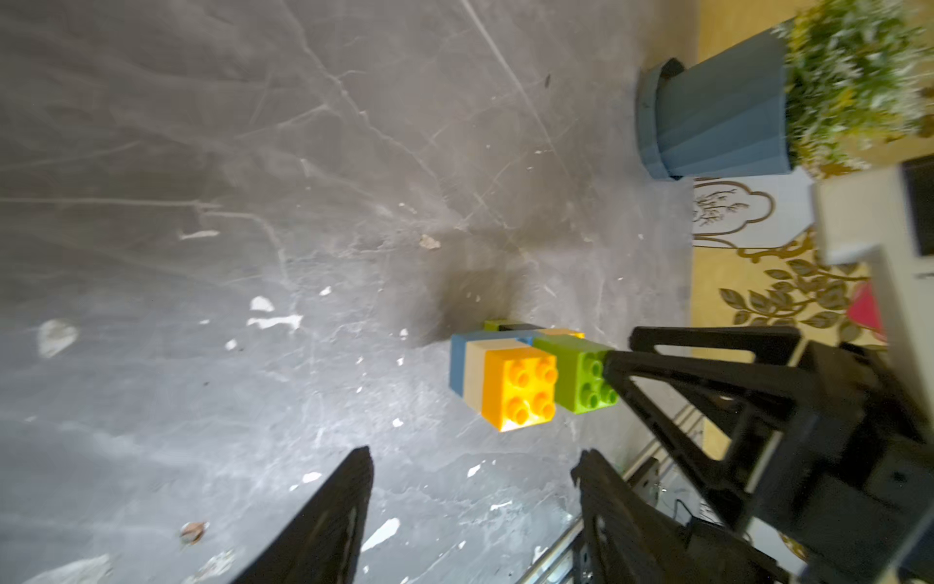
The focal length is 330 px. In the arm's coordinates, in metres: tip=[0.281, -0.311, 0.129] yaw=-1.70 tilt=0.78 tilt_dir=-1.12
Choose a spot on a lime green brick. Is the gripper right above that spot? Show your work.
Lime green brick: at (582, 390)
Going straight down, the gripper lands at: (336, 367)
Gap right in the image ≈ 0.104 m
Gap up in the image ≈ -0.011 m
Image right, in the arm's axes = (cos(yaw), sin(yaw)) = (cos(-1.70), sin(-1.70)) = (-0.129, -0.992)
Image up, in the arm's axes = (-sin(yaw), cos(yaw)) = (0.992, -0.129)
Move = gap right · image right + gap up · image up = 0.104 · (-0.129, -0.992) + (-0.011) · (0.992, -0.129) = (-0.024, -0.102) m
New position = tip + move = (0.281, -0.311) + (-0.024, -0.102) = (0.257, -0.413) m
Distance to move = √((-0.024)² + (-0.102)²) = 0.105 m
Lined up (within 0.02 m)? 0.105 ≥ 0.02, so no
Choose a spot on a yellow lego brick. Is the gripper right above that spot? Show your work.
Yellow lego brick: at (520, 372)
Going straight down, the gripper lands at: (336, 367)
Gap right in the image ≈ 0.062 m
Gap up in the image ≈ 0.006 m
Image right, in the arm's axes = (cos(yaw), sin(yaw)) = (cos(-1.70), sin(-1.70)) = (-0.129, -0.992)
Image up, in the arm's axes = (-sin(yaw), cos(yaw)) = (0.992, -0.129)
Move = gap right · image right + gap up · image up = 0.062 · (-0.129, -0.992) + 0.006 · (0.992, -0.129) = (-0.002, -0.062) m
New position = tip + move = (0.281, -0.311) + (-0.002, -0.062) = (0.279, -0.373) m
Distance to move = √((-0.002)² + (-0.062)²) = 0.062 m
Lined up (within 0.02 m)? 0.062 ≥ 0.02, so no
